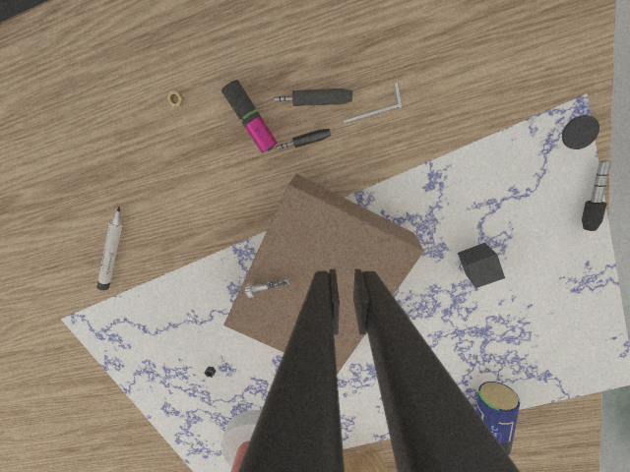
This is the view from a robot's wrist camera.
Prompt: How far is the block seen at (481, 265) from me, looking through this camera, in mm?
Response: roughly 234 millimetres

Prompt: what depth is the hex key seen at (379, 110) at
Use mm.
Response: roughly 221 millimetres

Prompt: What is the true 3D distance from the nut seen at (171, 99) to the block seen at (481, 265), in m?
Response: roughly 0.260 metres

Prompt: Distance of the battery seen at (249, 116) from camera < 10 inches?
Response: yes

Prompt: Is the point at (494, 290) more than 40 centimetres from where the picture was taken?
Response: no

